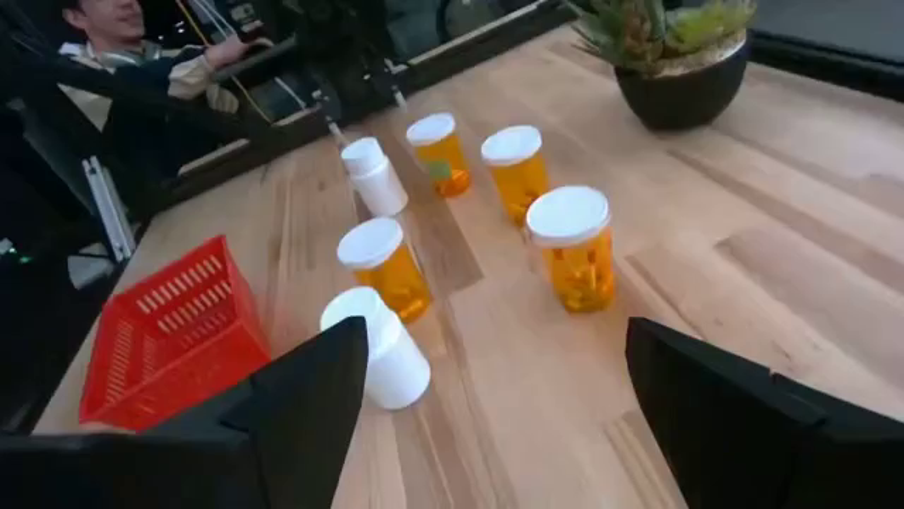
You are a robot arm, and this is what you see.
Would shifting the gripper to the left, as the camera sees it, shrink its sideways misalignment with the small potted plant at (675, 50)?
no
Compared with panning left, does panning the camera right carry more or less chance of the basket at (195, 306) blocking the middle of the view?
less
